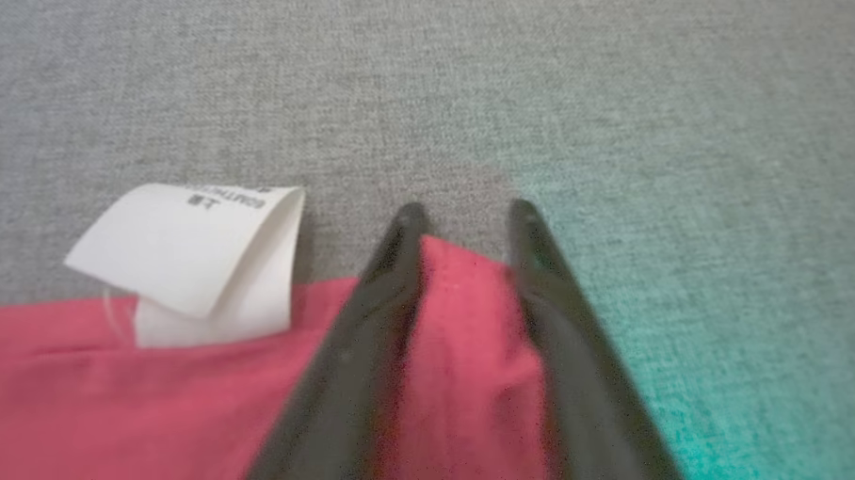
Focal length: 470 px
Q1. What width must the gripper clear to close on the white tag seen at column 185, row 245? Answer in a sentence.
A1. The white tag seen at column 185, row 245 has a width of 4.0 cm.

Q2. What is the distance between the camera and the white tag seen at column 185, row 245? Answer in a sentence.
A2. Looking through the camera, the white tag seen at column 185, row 245 is about 8.1 cm away.

